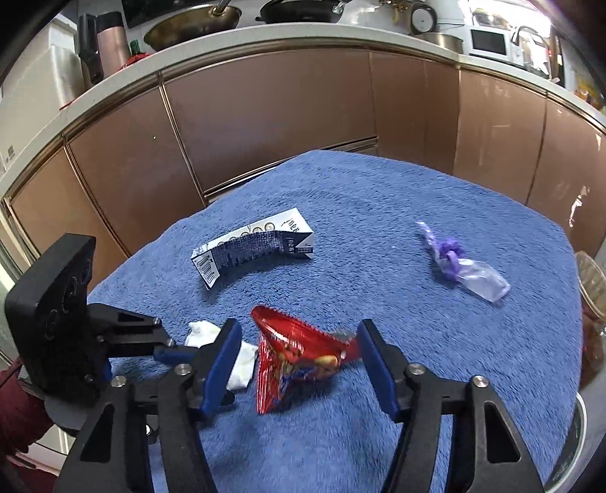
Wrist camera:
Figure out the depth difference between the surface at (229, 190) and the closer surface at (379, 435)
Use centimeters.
About 43.0 cm.
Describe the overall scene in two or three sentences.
Several crumpled wrappers and a white scrap lie on a surface covered with a blue towel-like cloth in a kitchen. Black gripper fingers with blue pads reach in from the bottom of the view. Behind the cloth, a curved-looking counter with shiny brown cabinet fronts holds pans and other kitchen items.
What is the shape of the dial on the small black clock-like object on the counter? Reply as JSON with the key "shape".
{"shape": "round"}
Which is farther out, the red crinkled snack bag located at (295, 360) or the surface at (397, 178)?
The surface at (397, 178).
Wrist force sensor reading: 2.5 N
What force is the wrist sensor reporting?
The wrist sensor is reporting a force of 2.5 N.
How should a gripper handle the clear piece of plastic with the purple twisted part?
Pinch it gently by the twisted purple part, since it is light and flimsy.
